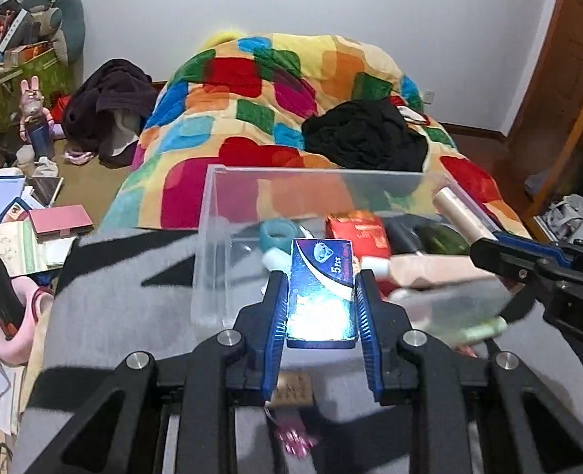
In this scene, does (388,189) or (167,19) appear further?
(167,19)

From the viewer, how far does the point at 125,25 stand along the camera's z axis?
1193mm

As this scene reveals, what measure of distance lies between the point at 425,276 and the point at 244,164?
1.196 ft

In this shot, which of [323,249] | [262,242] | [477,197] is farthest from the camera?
[477,197]

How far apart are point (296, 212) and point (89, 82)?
899mm

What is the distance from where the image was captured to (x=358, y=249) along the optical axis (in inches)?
11.14

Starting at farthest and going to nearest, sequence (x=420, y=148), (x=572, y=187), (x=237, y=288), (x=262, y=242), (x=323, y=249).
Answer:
(x=572, y=187)
(x=420, y=148)
(x=262, y=242)
(x=237, y=288)
(x=323, y=249)

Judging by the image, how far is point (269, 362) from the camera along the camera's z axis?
3.16 inches

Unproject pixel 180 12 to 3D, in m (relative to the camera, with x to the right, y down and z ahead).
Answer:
(-0.626, -1.140, 1.221)

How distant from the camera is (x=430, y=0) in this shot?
4.160 feet

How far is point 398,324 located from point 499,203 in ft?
2.316

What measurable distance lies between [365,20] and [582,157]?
1.401 metres

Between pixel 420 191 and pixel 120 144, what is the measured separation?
83.4cm

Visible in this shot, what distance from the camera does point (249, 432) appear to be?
17.1 centimetres

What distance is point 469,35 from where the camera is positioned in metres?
1.434

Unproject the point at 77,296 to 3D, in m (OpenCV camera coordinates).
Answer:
(-0.197, 0.059, 0.229)

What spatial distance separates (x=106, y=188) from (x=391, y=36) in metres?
1.680

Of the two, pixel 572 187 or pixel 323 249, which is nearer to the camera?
pixel 323 249

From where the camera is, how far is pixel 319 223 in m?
0.320

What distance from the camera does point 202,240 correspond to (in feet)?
0.637

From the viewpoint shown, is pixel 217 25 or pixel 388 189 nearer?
pixel 388 189

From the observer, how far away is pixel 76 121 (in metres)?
0.688

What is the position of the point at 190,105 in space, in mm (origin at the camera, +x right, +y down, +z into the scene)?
(-252, -309, 668)
